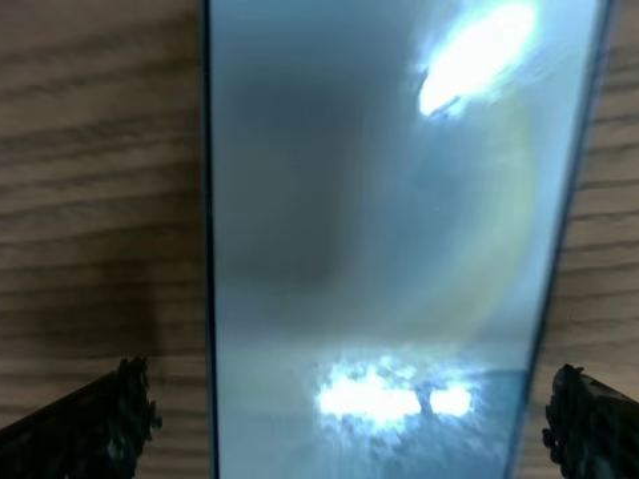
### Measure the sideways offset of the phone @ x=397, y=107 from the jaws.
Looks like 0.9 cm to the right.

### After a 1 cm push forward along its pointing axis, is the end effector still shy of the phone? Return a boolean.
True

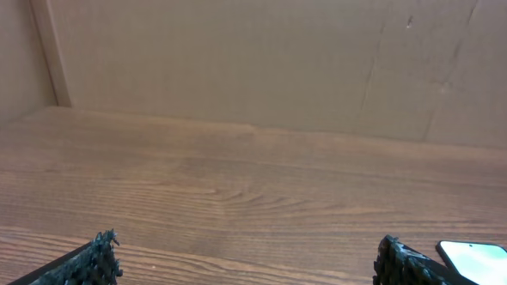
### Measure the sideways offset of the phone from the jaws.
Looks like 25.5 cm to the right.

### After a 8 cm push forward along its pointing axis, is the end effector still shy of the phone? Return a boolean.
True

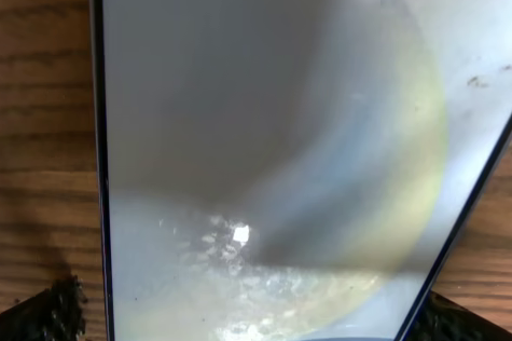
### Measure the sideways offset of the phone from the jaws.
Looks like 1.4 cm to the right.

